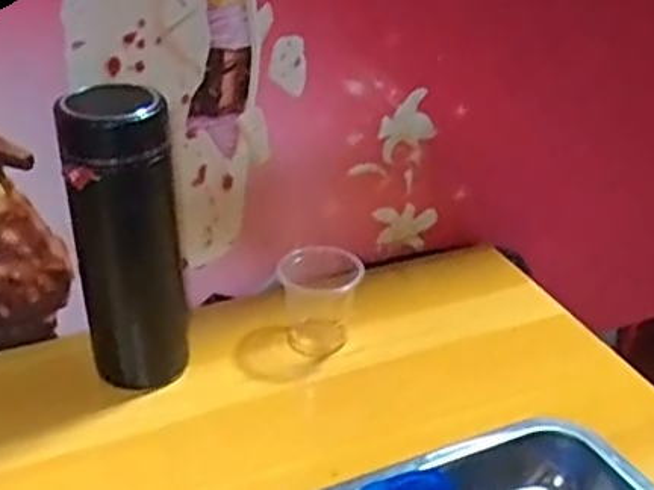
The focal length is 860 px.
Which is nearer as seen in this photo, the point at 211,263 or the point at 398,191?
the point at 211,263

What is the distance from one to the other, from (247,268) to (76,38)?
0.250 metres

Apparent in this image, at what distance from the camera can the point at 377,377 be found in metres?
0.663

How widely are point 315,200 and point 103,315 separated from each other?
0.237 m

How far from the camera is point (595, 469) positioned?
0.547 m

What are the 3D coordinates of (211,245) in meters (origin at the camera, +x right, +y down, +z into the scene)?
(-0.102, 0.001, 0.763)

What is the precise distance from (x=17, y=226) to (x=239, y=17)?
0.243 metres

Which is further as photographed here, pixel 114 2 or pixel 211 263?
pixel 211 263

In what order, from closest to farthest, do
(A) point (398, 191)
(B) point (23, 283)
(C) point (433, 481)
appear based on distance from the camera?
(C) point (433, 481) → (B) point (23, 283) → (A) point (398, 191)

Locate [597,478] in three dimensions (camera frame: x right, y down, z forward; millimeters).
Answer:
(173, 150, 545)

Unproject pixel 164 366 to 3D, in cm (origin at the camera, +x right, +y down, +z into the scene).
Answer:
(-12.8, 9.6, 67.9)

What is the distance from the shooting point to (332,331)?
728mm

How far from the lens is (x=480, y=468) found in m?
0.586

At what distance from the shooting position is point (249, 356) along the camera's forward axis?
2.311ft

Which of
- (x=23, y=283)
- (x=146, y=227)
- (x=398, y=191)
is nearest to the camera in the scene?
(x=146, y=227)

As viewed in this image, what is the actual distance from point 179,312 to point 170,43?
0.212 meters

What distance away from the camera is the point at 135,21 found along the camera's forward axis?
661mm

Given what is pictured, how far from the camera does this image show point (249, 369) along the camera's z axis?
686mm

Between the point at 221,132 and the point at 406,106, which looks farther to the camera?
the point at 406,106

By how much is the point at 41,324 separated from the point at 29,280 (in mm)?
41

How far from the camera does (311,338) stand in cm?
71.8

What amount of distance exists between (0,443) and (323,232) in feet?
1.102

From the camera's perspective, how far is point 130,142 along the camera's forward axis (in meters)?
0.592
